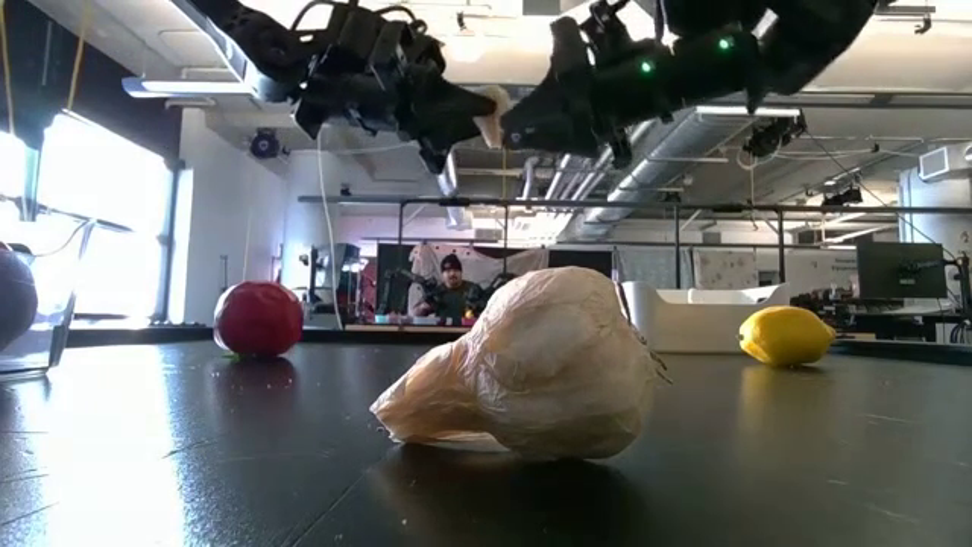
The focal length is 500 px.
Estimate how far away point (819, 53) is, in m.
0.377
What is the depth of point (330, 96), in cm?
51.7
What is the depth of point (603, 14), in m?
0.418
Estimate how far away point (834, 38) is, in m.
0.365
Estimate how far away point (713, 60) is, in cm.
38.5
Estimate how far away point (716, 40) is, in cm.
38.4
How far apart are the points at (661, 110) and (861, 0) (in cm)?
15.9
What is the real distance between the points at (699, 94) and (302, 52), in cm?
37.6
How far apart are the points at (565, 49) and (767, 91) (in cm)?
16.7
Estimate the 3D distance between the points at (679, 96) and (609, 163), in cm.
10.7
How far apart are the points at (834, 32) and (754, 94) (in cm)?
6.7
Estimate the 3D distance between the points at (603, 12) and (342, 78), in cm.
26.9
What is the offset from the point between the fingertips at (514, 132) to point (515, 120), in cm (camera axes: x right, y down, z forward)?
0.0, -0.2, -3.1
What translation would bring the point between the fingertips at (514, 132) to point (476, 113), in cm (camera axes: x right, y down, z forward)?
-3.7, -1.8, -0.3
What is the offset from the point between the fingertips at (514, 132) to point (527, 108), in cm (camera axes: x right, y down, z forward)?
1.0, -1.1, -4.0
